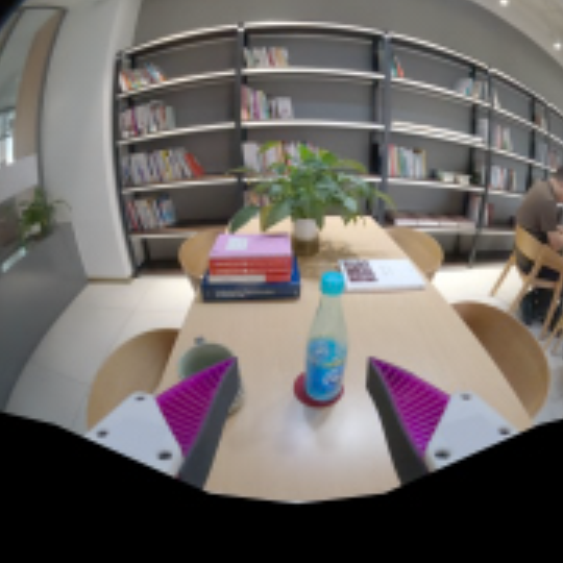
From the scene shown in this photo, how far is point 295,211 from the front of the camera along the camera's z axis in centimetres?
82.9

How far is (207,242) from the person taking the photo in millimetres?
1162

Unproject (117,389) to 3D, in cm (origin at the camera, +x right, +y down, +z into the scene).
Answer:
(-37.4, 25.3, 50.0)

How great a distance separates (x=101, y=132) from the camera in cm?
156.6

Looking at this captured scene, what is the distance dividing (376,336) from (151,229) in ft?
7.156

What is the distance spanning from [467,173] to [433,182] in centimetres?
65.8

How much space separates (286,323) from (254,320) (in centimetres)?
7.3

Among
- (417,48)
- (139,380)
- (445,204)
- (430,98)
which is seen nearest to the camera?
(139,380)

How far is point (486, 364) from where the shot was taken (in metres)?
0.440

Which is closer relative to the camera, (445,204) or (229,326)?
(229,326)

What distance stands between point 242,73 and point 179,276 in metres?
1.763

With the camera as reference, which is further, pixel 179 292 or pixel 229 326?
pixel 179 292

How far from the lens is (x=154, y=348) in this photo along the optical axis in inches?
24.66

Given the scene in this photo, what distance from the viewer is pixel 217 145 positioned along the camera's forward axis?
2.033 meters

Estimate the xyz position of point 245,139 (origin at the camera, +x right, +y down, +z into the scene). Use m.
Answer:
(-0.303, -1.129, 1.970)

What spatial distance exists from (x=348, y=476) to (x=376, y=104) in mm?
2382

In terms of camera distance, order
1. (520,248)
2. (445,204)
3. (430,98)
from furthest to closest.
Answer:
(445,204), (430,98), (520,248)

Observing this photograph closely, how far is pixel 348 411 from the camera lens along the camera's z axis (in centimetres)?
41.0

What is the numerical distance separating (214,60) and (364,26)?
125.6 cm

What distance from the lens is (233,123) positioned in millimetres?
1713

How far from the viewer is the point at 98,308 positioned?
6.218ft

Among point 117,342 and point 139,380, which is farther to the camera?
point 117,342

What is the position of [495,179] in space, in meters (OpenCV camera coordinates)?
(2.149, -0.971, 1.964)
